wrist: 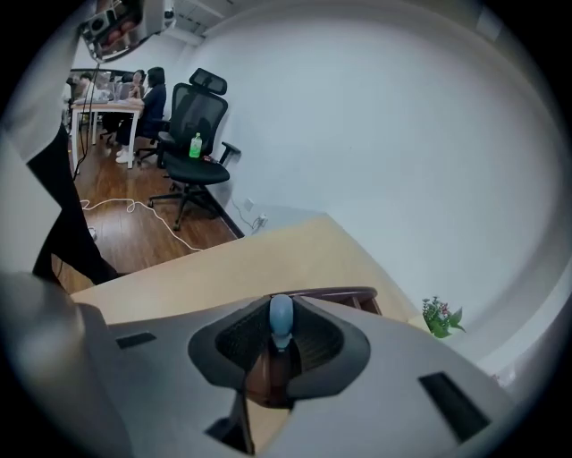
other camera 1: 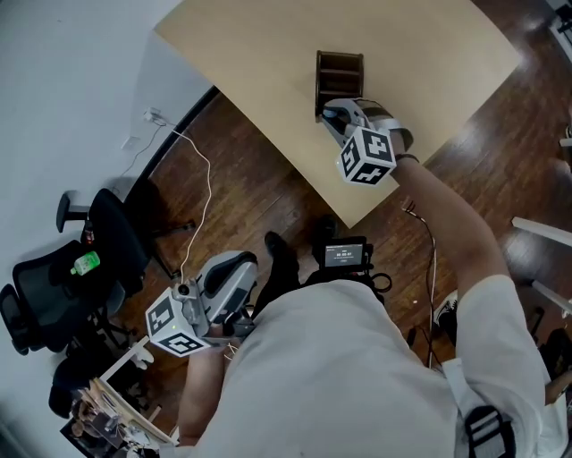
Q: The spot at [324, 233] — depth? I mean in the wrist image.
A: roughly 21.5 inches
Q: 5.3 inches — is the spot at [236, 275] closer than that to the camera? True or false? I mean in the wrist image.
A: false
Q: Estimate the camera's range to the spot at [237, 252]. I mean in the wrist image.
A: roughly 9.4 inches
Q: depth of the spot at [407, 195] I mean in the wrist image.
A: roughly 21.0 inches
